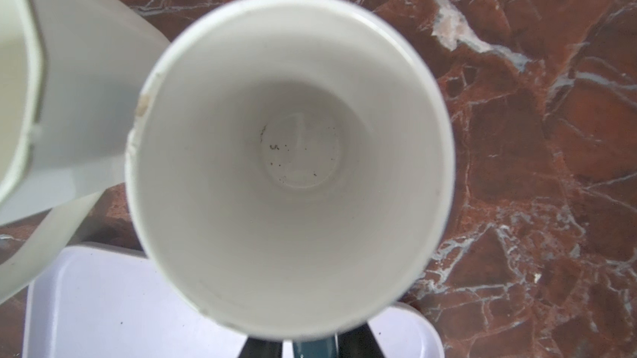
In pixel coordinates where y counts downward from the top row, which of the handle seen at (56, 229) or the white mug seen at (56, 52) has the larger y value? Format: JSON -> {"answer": "the handle"}
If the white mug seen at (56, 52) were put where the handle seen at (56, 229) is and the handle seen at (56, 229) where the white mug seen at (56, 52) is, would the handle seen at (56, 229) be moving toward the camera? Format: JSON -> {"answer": "yes"}
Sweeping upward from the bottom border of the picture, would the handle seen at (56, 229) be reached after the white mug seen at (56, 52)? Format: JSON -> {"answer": "no"}
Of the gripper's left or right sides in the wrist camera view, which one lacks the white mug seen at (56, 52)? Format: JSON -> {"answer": "right"}
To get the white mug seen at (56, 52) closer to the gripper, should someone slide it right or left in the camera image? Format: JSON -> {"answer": "right"}
